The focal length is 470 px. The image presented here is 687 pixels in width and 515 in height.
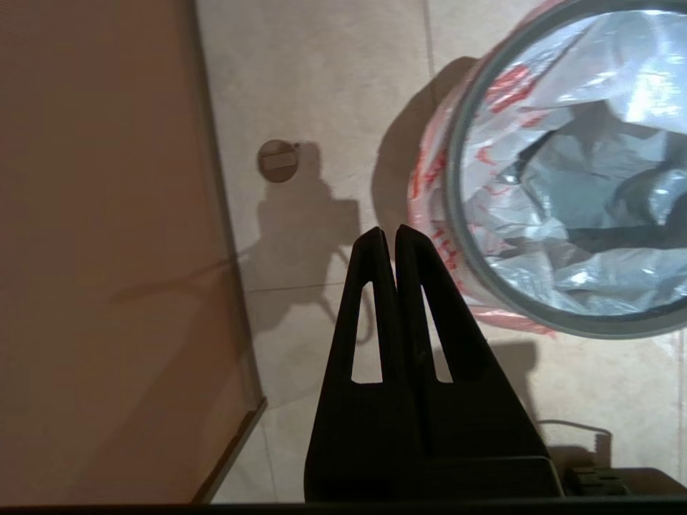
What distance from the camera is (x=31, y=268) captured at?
320mm

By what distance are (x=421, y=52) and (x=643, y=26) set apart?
34.2cm

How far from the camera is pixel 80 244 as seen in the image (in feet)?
1.222

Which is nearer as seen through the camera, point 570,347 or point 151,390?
point 151,390

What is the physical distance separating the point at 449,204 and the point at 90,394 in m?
0.320

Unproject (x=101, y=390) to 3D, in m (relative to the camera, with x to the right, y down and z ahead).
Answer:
(-0.200, 0.110, 0.378)

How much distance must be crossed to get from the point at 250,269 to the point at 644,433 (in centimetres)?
62.2

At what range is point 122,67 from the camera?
1.516 feet

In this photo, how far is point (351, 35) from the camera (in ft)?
2.068

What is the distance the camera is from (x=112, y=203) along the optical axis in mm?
422

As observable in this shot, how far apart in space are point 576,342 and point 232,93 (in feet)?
1.981

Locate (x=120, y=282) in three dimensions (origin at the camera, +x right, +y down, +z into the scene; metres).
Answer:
(-0.204, 0.023, 0.420)

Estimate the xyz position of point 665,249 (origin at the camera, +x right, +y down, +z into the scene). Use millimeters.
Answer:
(258, -6, 366)

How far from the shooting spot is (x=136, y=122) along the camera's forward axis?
1.563 ft

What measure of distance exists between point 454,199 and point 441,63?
0.338 m

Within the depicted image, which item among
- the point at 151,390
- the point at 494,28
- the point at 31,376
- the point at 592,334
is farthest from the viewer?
the point at 494,28

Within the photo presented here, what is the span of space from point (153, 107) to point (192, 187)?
110mm

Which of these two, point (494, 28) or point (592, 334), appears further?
point (494, 28)

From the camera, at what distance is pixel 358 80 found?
637 millimetres

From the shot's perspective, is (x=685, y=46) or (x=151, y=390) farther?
(x=151, y=390)

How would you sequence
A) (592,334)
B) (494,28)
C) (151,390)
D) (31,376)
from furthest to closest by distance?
(494,28), (151,390), (592,334), (31,376)

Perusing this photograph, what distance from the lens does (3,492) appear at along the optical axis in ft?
0.916

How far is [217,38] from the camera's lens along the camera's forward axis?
65.9 centimetres
